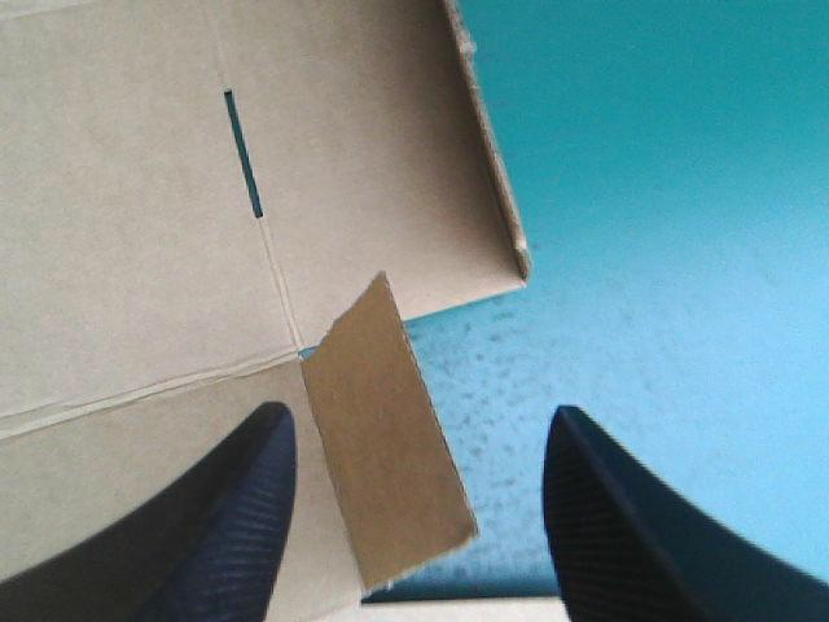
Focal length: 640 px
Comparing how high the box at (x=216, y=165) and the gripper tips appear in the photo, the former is higher.
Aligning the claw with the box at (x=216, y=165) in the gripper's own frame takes 9 centimeters to the left and 2 centimeters up.
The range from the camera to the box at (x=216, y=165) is 28 centimeters.
